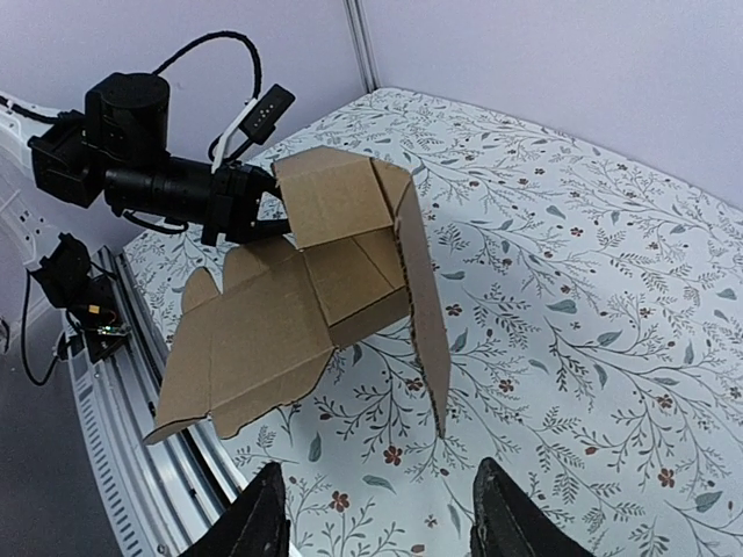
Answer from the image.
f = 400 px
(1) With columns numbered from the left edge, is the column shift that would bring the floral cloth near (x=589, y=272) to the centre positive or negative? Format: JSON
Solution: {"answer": "negative"}
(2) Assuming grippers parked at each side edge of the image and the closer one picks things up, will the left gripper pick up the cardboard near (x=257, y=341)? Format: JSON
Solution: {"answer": "yes"}
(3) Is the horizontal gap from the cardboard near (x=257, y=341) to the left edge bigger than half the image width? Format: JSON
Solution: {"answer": "no"}
